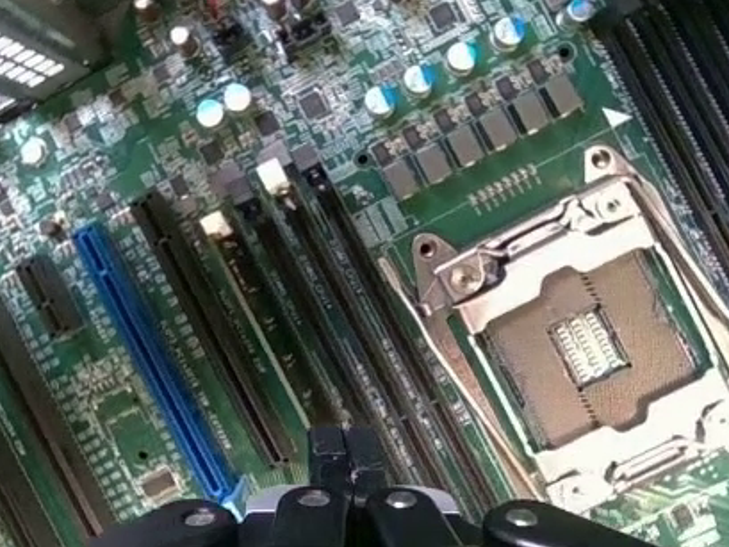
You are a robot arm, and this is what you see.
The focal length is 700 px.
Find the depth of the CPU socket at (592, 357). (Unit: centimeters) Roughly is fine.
21 centimeters
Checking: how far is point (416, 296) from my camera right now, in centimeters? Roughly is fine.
21 centimeters
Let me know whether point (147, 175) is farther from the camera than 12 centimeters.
yes
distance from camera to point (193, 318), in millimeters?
202 millimeters
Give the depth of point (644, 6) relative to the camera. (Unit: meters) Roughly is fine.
0.20 meters
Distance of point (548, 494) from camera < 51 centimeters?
yes
